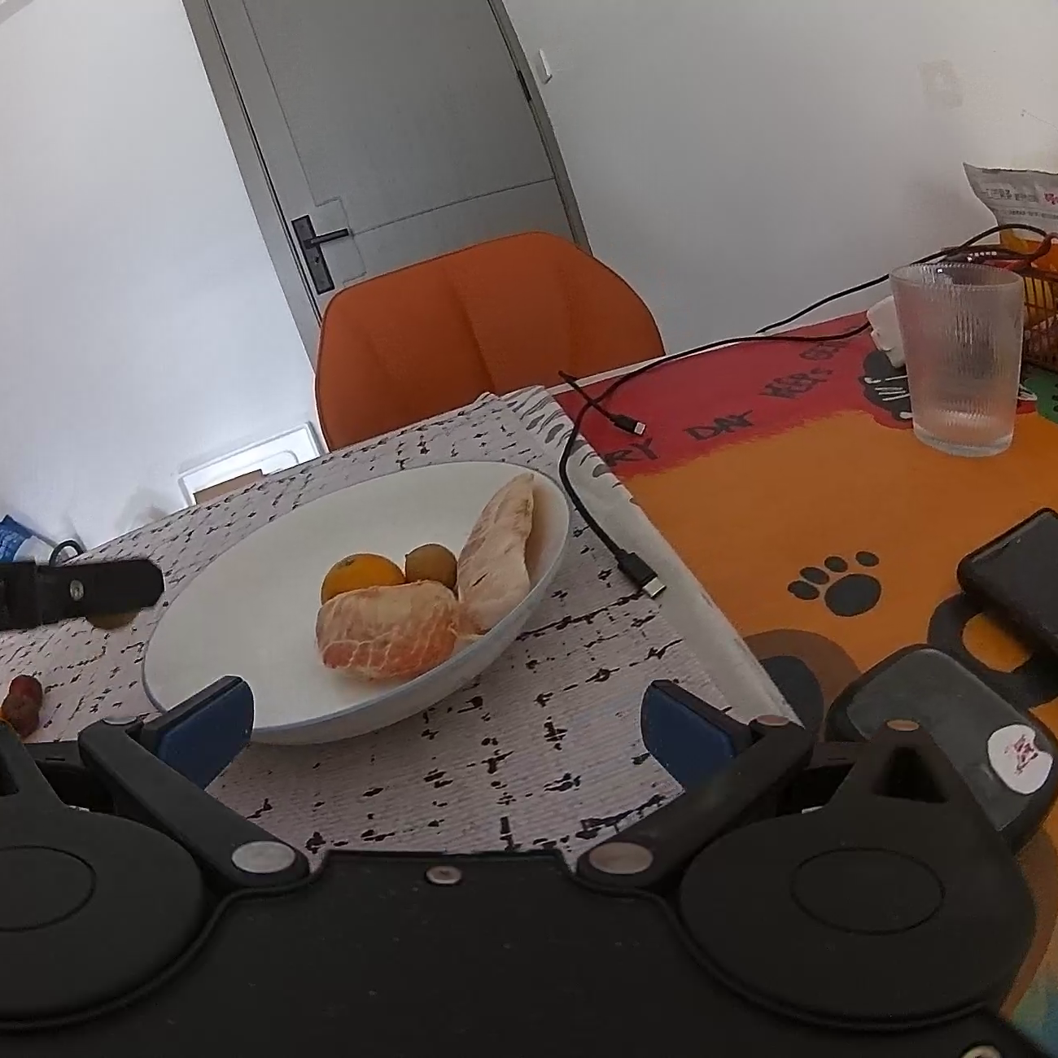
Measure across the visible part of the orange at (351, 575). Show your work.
Physical span ≈ 3.5 cm
Edge pixels: (322, 583), (397, 565)
Span in the image = √((397 − 322)² + (583 − 565)²) = 77 px
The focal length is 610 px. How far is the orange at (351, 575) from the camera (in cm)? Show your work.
Depth = focal length × physical span / span in the image = 610 × 3.5 / 77 = 27.7 cm
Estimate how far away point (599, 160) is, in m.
1.292
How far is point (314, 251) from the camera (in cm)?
158.5
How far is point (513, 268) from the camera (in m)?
0.824
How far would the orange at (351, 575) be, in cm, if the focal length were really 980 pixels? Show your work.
Depth = focal length × physical span / span in the image = 980 × 3.5 / 77 = 44.5 cm
